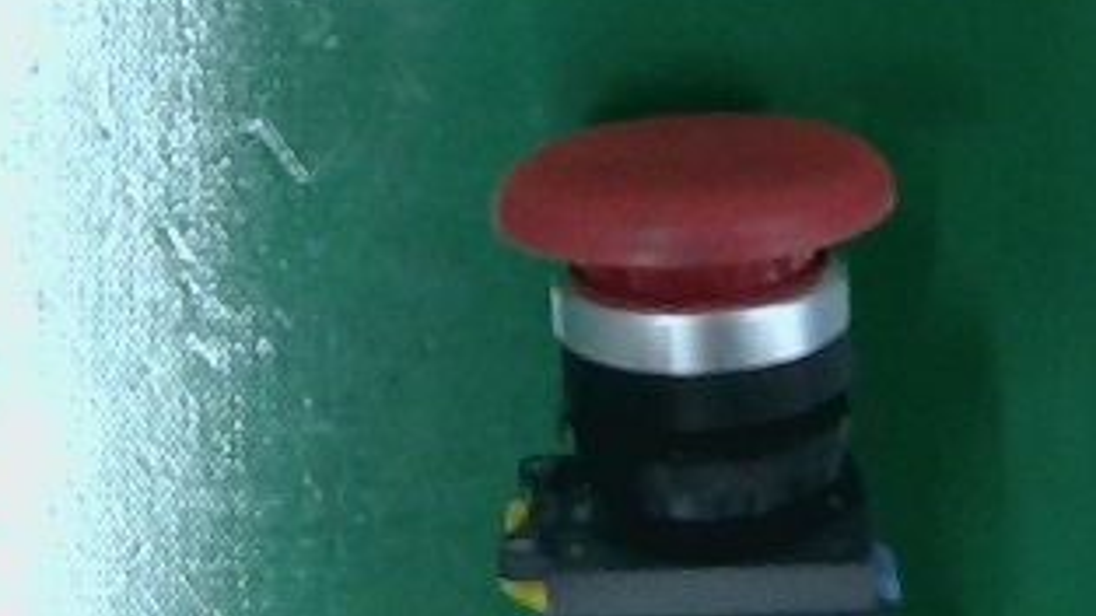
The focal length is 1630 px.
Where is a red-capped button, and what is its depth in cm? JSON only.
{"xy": [688, 208], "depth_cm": 15.2}
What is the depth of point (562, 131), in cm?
18.1
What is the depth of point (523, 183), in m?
0.161
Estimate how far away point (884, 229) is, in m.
0.182
